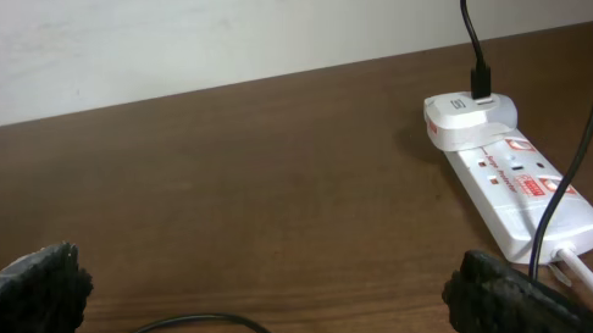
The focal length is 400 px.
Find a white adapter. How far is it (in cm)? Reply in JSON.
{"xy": [467, 122], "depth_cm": 33.1}
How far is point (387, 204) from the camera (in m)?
0.341
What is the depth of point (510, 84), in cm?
47.5
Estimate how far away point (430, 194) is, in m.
0.341
